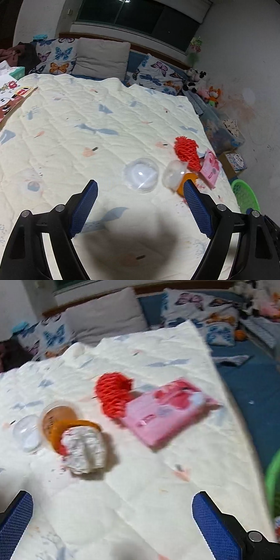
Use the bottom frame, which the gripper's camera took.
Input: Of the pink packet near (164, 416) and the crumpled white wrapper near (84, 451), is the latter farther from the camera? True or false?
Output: false
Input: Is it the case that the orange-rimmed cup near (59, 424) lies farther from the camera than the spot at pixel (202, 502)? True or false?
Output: true
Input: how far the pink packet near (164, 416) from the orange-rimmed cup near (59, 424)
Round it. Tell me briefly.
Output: It comes to 12 cm.
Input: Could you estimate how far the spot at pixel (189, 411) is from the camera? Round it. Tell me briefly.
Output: 25 cm, roughly.
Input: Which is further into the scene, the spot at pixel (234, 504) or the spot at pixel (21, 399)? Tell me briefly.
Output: It's the spot at pixel (21, 399).
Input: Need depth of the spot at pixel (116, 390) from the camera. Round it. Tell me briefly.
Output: It's roughly 28 cm from the lens.
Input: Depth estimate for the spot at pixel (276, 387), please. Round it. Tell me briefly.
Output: It's roughly 78 cm from the lens.
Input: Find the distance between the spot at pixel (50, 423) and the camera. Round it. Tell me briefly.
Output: It's about 24 cm away.
